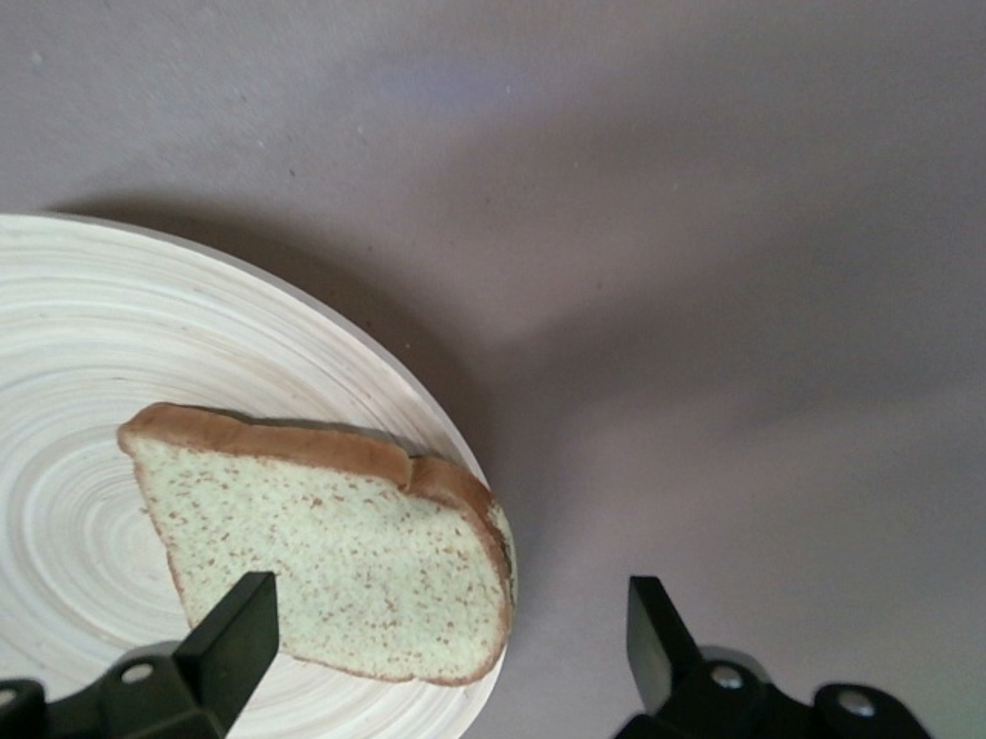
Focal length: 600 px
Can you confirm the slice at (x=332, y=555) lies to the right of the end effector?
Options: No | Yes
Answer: No
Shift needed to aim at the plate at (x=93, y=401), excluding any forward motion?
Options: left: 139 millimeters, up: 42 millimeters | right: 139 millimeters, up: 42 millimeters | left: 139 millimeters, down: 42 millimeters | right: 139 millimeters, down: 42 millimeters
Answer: left: 139 millimeters, up: 42 millimeters
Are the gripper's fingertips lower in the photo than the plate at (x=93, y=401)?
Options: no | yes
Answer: yes
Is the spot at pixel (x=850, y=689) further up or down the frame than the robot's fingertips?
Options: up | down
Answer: down
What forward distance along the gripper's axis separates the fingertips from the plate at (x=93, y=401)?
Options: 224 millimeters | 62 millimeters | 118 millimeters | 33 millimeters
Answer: 62 millimeters
